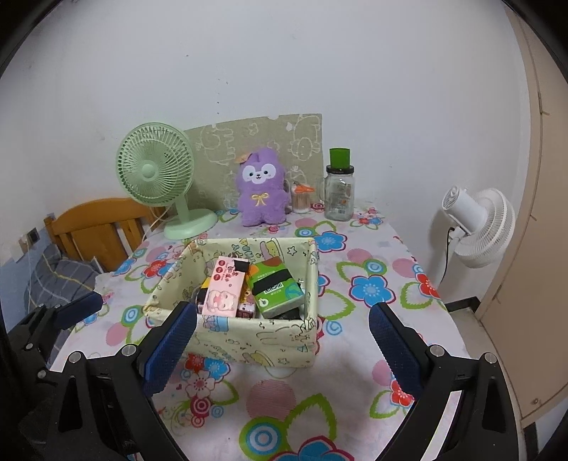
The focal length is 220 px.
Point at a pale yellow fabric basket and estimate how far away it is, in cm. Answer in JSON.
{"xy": [248, 336], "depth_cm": 20.1}
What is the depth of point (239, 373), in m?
0.234
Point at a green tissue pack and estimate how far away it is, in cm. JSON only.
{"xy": [275, 289], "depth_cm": 24.6}
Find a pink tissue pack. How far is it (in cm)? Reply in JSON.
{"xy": [223, 289], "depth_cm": 24.4}
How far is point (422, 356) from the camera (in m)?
0.062
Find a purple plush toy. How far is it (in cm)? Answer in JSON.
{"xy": [261, 187], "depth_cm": 54.9}
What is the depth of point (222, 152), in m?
0.612
